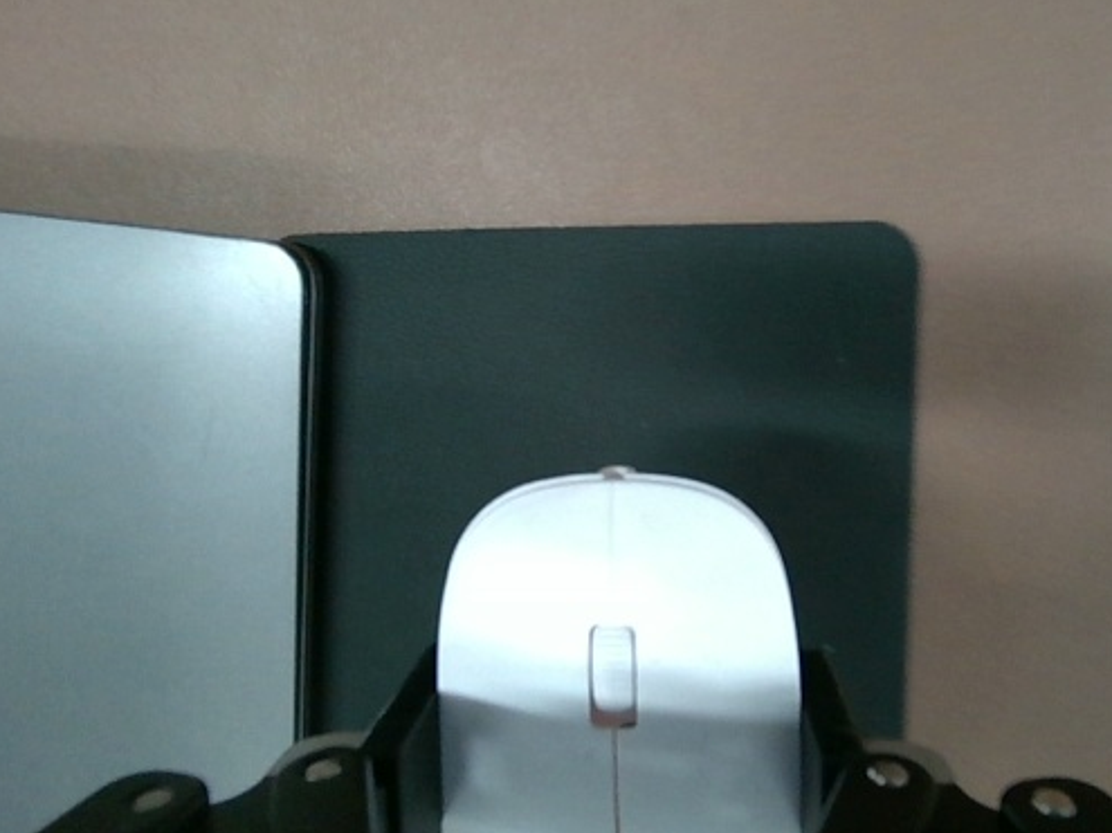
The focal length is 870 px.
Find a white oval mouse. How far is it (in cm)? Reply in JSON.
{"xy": [621, 641], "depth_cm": 12.8}
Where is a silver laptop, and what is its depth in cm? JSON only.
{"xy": [131, 358], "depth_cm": 21.3}
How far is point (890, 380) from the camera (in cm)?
21.0
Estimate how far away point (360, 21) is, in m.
0.21
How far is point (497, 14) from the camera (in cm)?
20.5
